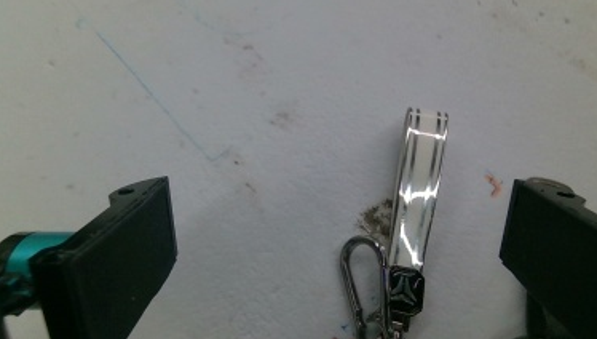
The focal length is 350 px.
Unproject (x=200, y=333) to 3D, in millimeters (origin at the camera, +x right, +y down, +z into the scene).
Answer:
(-40, 67, 141)

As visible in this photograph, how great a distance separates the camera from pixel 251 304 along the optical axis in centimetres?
14.4

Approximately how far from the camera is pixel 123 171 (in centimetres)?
17.6

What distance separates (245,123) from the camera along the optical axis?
18.3cm

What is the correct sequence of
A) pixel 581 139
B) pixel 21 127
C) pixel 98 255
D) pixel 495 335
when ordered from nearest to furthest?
pixel 98 255
pixel 495 335
pixel 581 139
pixel 21 127

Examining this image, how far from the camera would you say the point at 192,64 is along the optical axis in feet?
0.667

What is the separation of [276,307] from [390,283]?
4.7cm

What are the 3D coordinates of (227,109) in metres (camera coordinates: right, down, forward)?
(-0.038, -0.032, 0.188)

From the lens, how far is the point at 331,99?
0.609 ft

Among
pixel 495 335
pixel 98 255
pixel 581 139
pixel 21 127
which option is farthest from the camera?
pixel 21 127

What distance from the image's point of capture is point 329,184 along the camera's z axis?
0.165 metres

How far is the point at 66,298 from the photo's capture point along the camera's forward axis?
0.185 ft

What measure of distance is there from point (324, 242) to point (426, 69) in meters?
0.112

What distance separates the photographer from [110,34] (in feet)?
0.721

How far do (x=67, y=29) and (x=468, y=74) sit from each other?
9.72 inches

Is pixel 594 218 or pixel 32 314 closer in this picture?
pixel 594 218

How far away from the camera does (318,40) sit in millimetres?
205

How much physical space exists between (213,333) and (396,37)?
0.181 metres

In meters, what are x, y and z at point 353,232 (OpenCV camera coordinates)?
(0.025, 0.028, 0.154)

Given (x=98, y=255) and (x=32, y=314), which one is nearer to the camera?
(x=98, y=255)

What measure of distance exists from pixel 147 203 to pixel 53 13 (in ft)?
0.739

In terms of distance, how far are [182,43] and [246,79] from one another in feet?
0.167

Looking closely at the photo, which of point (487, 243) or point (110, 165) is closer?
point (487, 243)
